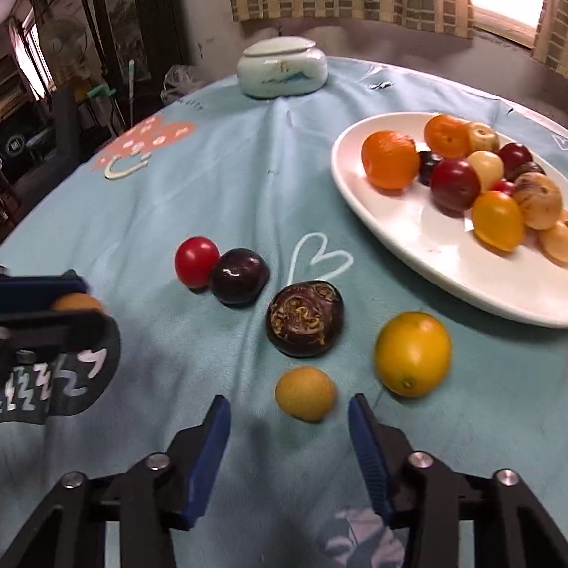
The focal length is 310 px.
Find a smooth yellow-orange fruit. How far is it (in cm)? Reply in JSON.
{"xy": [71, 302], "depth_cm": 11.1}
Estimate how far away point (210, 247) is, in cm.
17.9
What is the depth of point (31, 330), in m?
0.078
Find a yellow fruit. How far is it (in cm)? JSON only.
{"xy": [412, 346], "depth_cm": 12.3}
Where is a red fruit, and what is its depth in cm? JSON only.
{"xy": [196, 254], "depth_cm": 17.4}
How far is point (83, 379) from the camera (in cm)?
16.1
